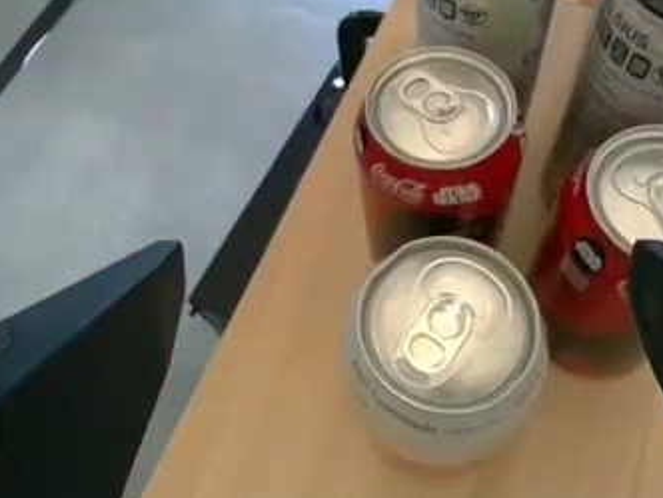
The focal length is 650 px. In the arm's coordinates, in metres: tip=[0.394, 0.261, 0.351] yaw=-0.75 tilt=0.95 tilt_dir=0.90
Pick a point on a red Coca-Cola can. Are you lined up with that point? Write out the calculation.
Red Coca-Cola can: pixel (438, 139)
Where the gripper would land if it went straight down: (409, 394)
Offset right in the image ≈ 0.015 m
Offset up in the image ≈ 0.085 m
Image right, in the arm's axes = (cos(yaw), sin(yaw)) = (cos(-0.75), sin(-0.75)) = (0.732, -0.682)
Image up, in the arm's axes = (-sin(yaw), cos(yaw)) = (0.682, 0.732)
Move = offset right × image right + offset up × image up = 0.015 × (0.732, -0.682) + 0.085 × (0.682, 0.732) = (0.069, 0.052) m
New position = tip + move = (0.394, 0.261) + (0.069, 0.052) = (0.463, 0.313) m
Distance to move = √(0.069² + 0.052²) = 0.086 m
Lined up (within 0.02 m)? 0.086 ≥ 0.02, so no
